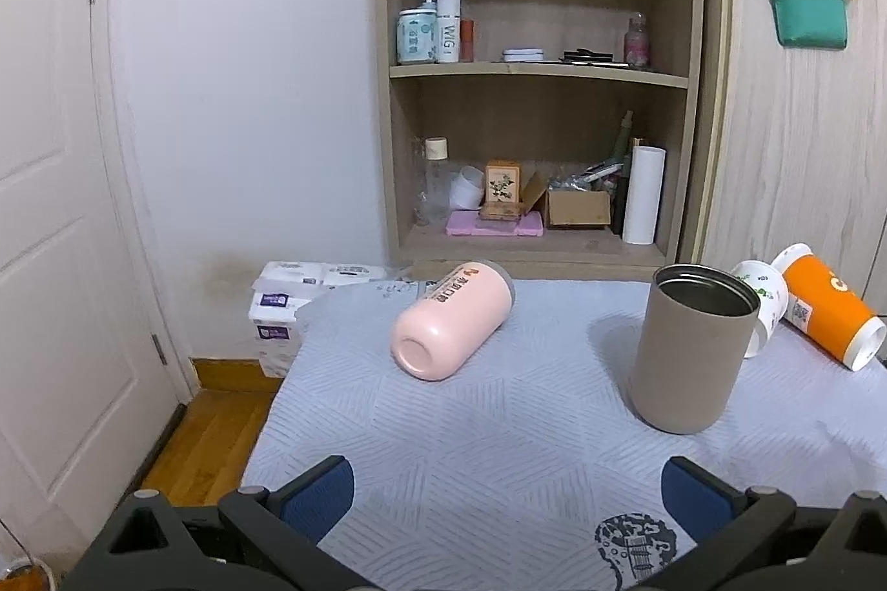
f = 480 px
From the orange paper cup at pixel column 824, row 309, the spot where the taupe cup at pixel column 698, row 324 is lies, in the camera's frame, 0.21 m left, 0.03 m down and 0.13 m back.
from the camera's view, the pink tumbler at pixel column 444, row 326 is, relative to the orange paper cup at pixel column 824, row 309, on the left.
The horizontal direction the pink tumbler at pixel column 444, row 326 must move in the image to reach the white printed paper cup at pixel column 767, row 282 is right.
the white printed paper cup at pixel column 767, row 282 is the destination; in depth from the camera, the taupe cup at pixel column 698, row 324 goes farther
